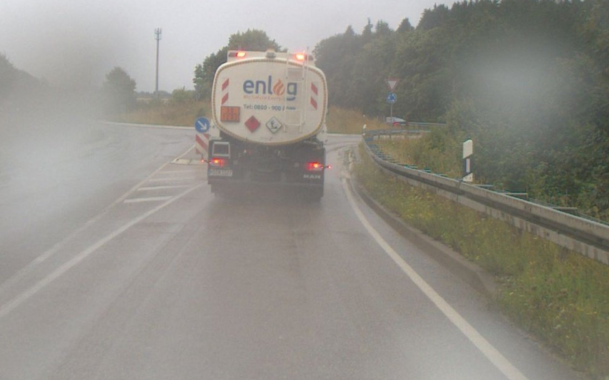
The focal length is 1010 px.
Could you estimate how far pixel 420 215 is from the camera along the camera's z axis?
1534 centimetres

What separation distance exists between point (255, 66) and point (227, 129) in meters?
1.36

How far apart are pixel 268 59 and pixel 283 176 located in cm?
230

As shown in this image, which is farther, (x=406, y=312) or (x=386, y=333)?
(x=406, y=312)

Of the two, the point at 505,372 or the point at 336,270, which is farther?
the point at 336,270

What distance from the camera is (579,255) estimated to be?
9.82 meters

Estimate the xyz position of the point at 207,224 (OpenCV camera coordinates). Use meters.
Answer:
(-1.97, 0.67, 20.51)

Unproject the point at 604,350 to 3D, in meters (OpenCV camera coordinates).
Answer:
(2.02, 1.03, 7.01)

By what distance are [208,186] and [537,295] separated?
1229 cm

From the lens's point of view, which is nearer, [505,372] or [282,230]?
[505,372]

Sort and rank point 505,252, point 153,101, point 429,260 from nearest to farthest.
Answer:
point 505,252
point 429,260
point 153,101

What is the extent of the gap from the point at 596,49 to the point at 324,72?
17.2 ft

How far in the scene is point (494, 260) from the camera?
34.8 feet

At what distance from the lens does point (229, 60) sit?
20.5 metres

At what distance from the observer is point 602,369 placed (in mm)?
6928

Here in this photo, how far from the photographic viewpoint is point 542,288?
8.91 m

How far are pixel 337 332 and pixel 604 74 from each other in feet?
42.6

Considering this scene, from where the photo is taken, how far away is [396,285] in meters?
10.4

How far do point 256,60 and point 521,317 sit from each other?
1264cm

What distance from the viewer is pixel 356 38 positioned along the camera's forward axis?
67.3 ft

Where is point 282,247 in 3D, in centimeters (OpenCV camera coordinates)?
(-45, 111, 2059)

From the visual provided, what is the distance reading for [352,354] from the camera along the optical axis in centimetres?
704

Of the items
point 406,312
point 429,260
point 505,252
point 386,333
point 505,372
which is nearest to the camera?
point 505,372
